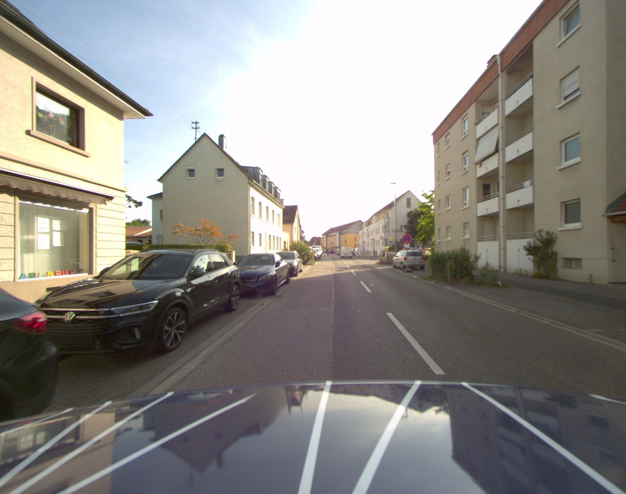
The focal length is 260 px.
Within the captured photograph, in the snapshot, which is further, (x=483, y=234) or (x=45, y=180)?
(x=483, y=234)

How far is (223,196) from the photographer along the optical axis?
24.7 m

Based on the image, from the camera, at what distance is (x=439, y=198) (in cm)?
2486

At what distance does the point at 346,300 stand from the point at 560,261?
34.3 feet

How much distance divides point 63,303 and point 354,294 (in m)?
7.82

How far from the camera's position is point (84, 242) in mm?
9257

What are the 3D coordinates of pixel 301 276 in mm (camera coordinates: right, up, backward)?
(-640, -1789, -16211)

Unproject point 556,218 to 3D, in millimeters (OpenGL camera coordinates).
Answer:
(11147, 1304, -11354)

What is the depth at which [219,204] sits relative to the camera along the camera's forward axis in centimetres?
2469

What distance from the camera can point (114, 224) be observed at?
10020mm

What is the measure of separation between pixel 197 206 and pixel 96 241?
53.4ft

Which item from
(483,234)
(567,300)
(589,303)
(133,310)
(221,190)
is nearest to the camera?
(133,310)

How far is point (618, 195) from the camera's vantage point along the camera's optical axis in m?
9.13

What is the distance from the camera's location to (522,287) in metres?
10.6

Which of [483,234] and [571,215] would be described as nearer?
[571,215]

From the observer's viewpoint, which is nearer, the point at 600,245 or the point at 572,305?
the point at 572,305

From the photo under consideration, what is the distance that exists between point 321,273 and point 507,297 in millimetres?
10773

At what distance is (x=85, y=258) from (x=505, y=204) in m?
20.0

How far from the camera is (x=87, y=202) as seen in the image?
8761 mm

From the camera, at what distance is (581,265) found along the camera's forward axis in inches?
405

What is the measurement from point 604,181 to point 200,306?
14197 mm

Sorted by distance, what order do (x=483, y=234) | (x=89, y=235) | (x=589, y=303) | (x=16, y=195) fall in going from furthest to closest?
(x=483, y=234), (x=89, y=235), (x=589, y=303), (x=16, y=195)

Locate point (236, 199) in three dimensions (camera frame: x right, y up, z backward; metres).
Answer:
(-6.86, 4.28, -24.56)
